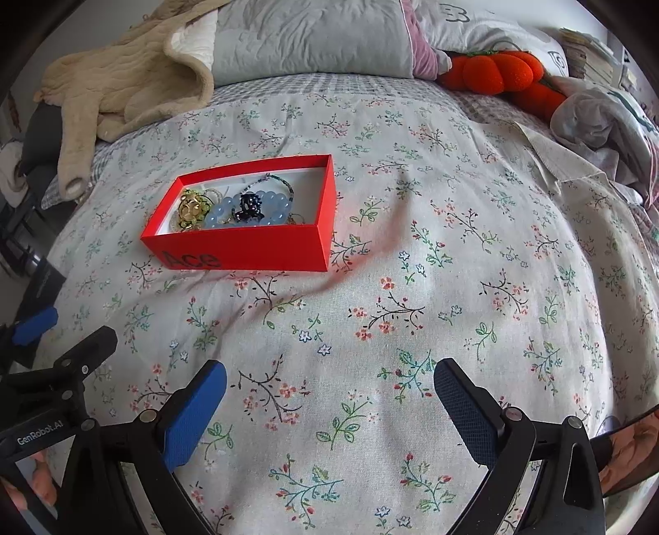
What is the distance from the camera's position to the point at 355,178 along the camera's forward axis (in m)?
0.270

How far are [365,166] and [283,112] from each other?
0.217m

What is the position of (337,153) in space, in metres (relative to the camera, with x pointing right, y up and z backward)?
(0.009, 0.190, -0.317)

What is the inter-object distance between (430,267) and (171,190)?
27.4 centimetres

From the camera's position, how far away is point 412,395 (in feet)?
0.526

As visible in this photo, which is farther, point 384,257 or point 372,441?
point 384,257

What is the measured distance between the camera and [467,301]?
19.1 cm

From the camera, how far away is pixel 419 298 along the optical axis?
196mm

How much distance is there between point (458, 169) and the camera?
30.2cm

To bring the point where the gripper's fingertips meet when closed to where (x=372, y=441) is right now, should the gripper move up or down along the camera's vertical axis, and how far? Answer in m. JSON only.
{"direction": "down", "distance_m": 0.063}

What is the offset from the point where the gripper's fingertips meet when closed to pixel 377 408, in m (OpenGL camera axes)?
(0.031, -0.045, -0.029)

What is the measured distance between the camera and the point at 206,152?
373mm

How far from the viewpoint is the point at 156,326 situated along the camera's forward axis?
198 millimetres

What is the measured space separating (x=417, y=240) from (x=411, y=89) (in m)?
0.473

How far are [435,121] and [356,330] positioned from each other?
1.243ft

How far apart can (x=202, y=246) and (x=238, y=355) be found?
0.096 metres

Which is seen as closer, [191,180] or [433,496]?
[433,496]

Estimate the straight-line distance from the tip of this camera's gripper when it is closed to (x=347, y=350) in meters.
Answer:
0.052

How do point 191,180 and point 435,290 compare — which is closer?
point 435,290

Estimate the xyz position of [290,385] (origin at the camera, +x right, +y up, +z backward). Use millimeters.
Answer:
(-28, -67, -166)

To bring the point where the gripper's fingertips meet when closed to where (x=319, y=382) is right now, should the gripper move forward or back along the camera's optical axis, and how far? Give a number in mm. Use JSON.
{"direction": "forward", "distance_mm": 38}

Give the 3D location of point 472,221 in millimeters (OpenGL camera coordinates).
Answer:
(152, 74, -236)

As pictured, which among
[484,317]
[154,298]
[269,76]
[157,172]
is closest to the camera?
[484,317]

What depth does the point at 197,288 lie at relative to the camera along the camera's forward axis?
0.688 ft

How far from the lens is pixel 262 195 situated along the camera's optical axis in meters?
0.208

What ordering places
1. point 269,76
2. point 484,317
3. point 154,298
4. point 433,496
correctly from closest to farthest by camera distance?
point 433,496 → point 484,317 → point 154,298 → point 269,76

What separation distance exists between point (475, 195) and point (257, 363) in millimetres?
290
